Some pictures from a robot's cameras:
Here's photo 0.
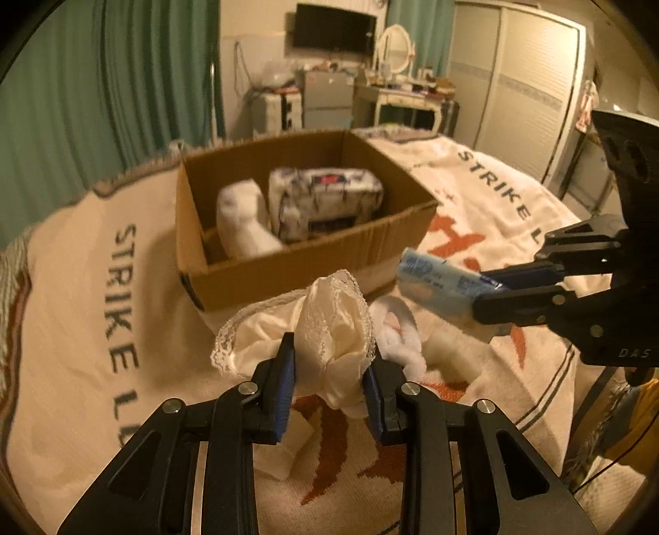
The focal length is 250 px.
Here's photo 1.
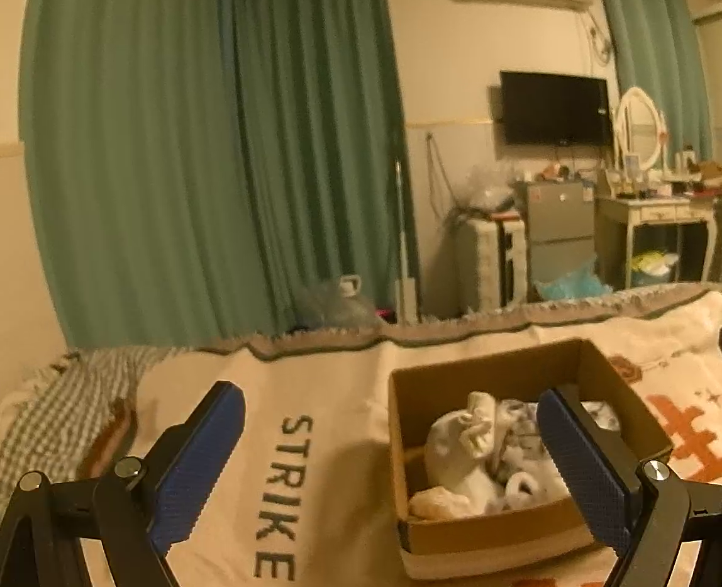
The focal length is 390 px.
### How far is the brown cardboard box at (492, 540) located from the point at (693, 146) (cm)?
290.6 centimetres.

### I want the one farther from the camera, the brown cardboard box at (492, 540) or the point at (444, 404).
The point at (444, 404).

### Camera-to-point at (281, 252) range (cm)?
227.2 centimetres.

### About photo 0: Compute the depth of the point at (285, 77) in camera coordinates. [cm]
132.0 centimetres.

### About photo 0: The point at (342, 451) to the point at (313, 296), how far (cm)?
15.0 centimetres.

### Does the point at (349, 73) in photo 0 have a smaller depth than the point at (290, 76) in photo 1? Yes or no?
Yes.

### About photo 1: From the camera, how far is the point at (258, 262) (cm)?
221.9 centimetres.

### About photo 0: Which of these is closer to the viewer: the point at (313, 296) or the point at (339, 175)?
The point at (313, 296).

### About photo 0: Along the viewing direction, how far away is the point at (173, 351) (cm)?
21.6 centimetres.

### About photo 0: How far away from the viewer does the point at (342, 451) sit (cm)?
17.2 centimetres.

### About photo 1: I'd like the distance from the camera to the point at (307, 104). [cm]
201.8 centimetres.

